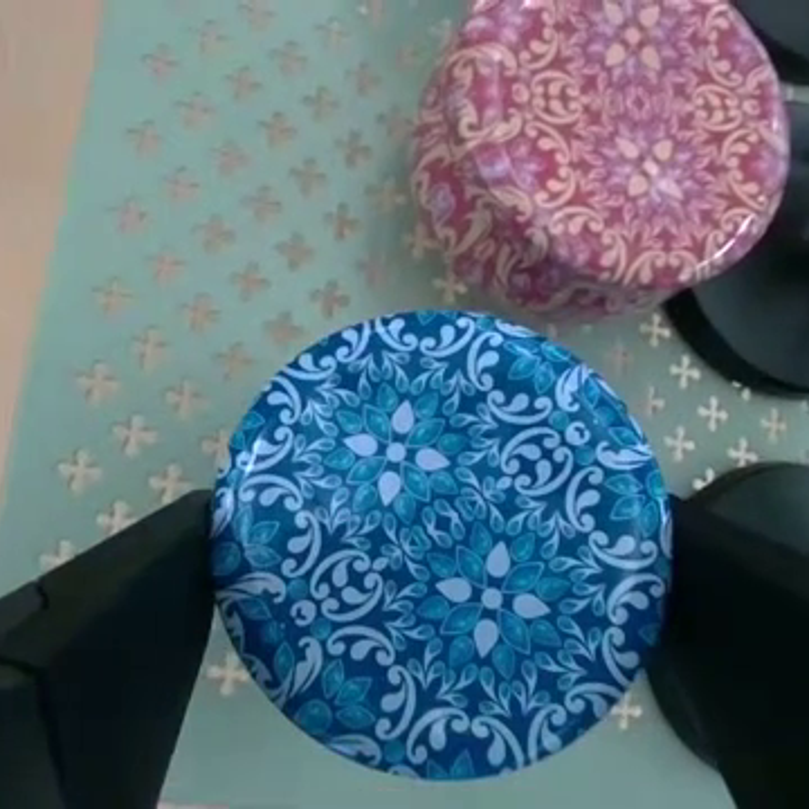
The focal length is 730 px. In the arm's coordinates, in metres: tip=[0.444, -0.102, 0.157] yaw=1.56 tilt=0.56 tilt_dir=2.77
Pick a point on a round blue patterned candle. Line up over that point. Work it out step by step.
Round blue patterned candle: at (439, 551)
Going straight down, the gripper lands at: (439, 523)
Gap right in the picture ≈ -0.005 m
Gap up in the picture ≈ -0.003 m
Picture right, in the arm's axes = (cos(yaw), sin(yaw)) = (cos(1.56), sin(1.56)) = (0.011, 1.000)
Picture up, in the arm's axes = (-sin(yaw), cos(yaw)) = (-1.000, 0.011)
Move = gap right × picture right + gap up × picture up = -0.005 × (0.011, 1.000) + (-0.003) × (-1.000, 0.011) = (0.003, -0.005) m
New position = tip + move = (0.444, -0.102) + (0.003, -0.005) = (0.447, -0.107) m
Length of the move = √(0.003² + (-0.005)²) = 0.006 m
Lined up before the move (within 0.02 m)? 0.006 < 0.02, so yes
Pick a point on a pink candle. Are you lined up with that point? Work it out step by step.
Pink candle: at (598, 147)
Going straight down, the gripper lands at: (439, 523)
Gap right in the picture ≈ 0.024 m
Gap up in the picture ≈ 0.058 m
Picture right, in the arm's axes = (cos(yaw), sin(yaw)) = (cos(1.56), sin(1.56)) = (0.011, 1.000)
Picture up, in the arm's axes = (-sin(yaw), cos(yaw)) = (-1.000, 0.011)
Move = gap right × picture right + gap up × picture up = 0.024 × (0.011, 1.000) + 0.058 × (-1.000, 0.011) = (-0.058, 0.025) m
New position = tip + move = (0.444, -0.102) + (-0.058, 0.025) = (0.386, -0.077) m
Length of the move = √((-0.058)² + 0.025²) = 0.063 m
Lined up (within 0.02 m)? 0.063 ≥ 0.02, so no
